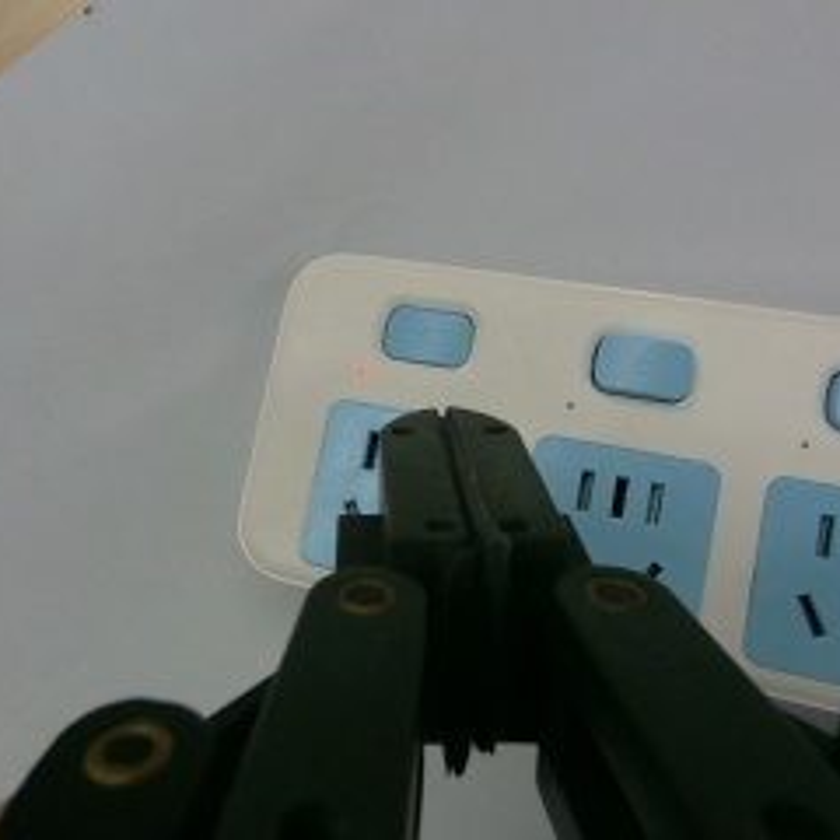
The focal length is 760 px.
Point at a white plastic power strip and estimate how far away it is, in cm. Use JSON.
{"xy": [691, 509], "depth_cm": 13.9}
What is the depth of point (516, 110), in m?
0.190
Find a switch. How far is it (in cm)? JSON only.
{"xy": [425, 334], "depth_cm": 15.5}
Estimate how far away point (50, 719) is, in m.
0.191
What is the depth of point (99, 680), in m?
0.190
